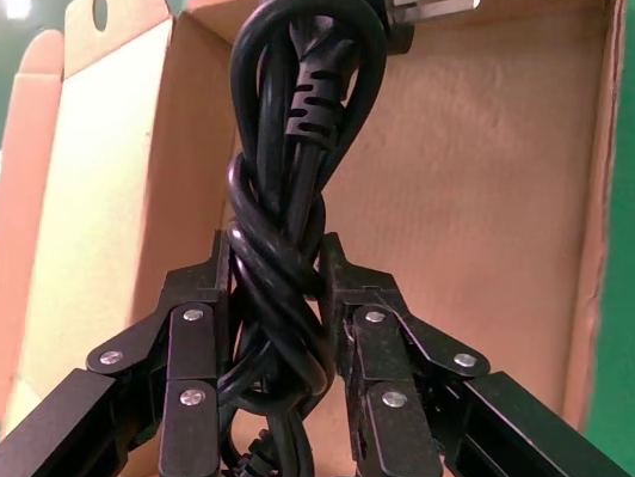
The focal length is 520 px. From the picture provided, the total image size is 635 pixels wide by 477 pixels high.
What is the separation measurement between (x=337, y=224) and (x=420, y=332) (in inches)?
5.43

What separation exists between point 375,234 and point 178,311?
14.4 cm

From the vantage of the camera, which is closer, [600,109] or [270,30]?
[270,30]

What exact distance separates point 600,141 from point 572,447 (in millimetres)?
147

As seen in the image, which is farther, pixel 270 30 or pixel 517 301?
pixel 517 301

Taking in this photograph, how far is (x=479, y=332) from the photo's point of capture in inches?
8.88

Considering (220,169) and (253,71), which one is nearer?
(253,71)

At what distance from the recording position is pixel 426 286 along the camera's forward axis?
0.774ft

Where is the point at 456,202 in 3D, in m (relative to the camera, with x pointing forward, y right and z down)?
(0.233, 0.059, -0.015)

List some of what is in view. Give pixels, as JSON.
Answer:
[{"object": "cord", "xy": [290, 169]}]

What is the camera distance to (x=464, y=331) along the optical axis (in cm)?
22.8

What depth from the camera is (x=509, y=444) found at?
9.8 centimetres

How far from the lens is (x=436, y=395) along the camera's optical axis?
11.5 cm

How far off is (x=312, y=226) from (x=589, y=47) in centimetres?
14.4

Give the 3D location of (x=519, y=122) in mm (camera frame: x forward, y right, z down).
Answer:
(225, 81, -47)

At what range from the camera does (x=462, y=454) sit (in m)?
0.110

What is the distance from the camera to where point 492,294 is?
0.225m

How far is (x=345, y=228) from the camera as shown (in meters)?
0.254
